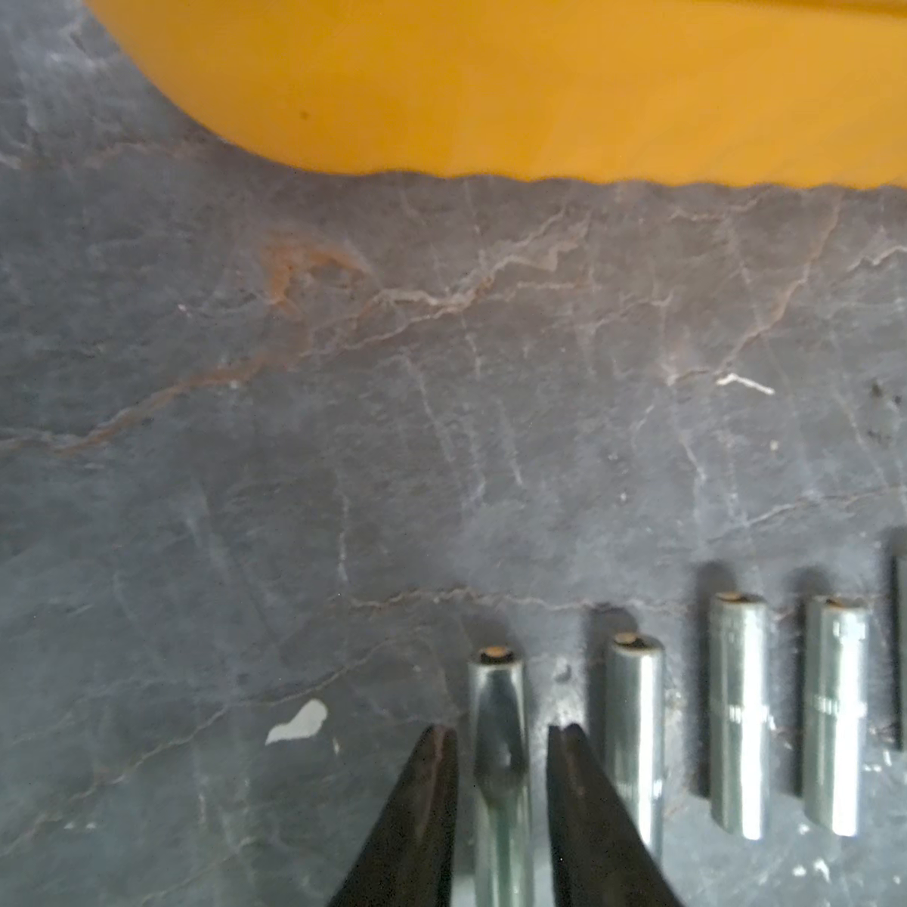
| depth reading for the socket at pixel (499, 731) | 9.7 centimetres |
